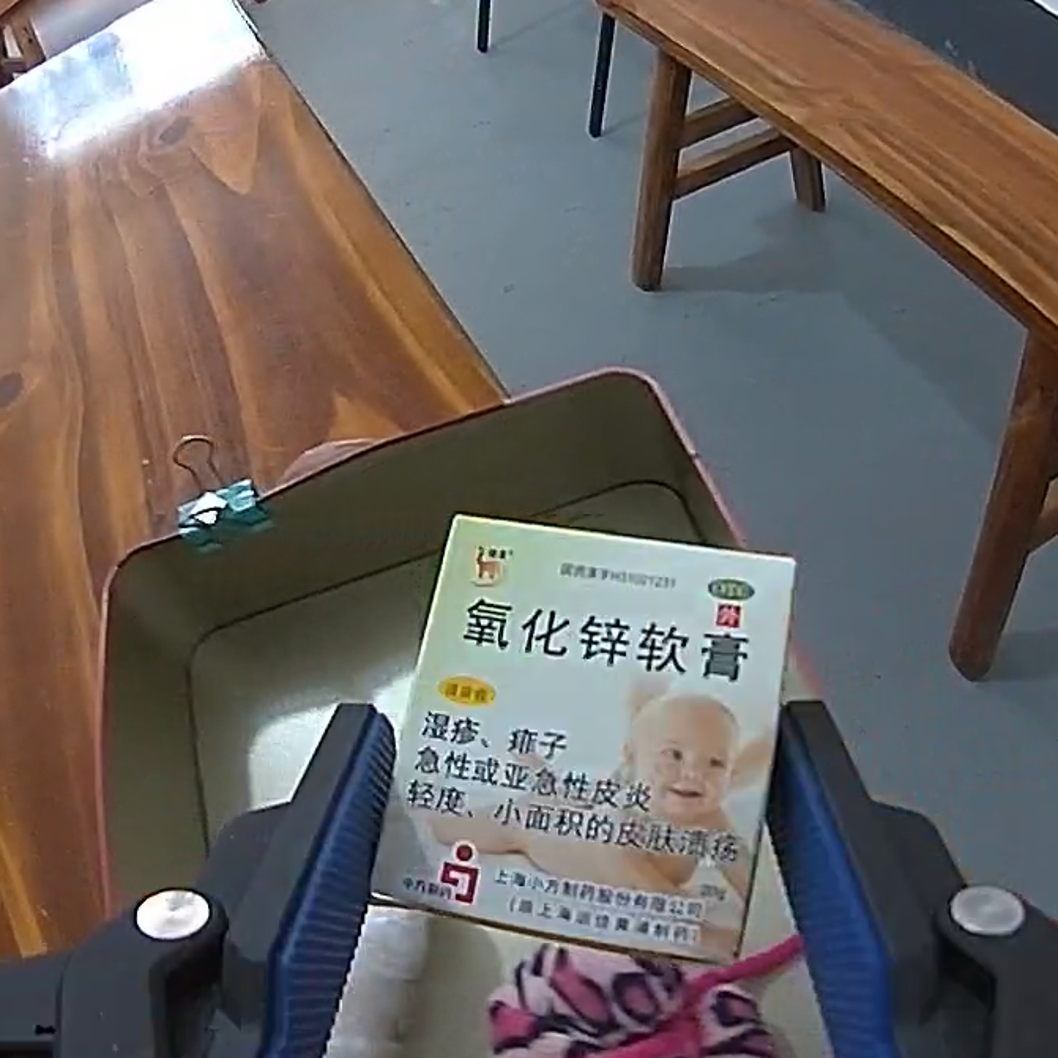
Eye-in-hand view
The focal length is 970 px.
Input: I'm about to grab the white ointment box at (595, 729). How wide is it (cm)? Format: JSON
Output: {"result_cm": 4.3}
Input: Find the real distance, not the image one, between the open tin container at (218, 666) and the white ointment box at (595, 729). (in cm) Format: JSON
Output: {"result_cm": 23.7}
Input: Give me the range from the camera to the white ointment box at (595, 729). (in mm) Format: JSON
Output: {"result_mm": 107}
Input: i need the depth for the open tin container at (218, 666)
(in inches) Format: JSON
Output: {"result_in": 12.1}
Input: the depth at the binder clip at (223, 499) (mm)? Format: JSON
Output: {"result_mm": 273}
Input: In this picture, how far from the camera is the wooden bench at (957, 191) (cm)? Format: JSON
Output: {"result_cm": 83.9}
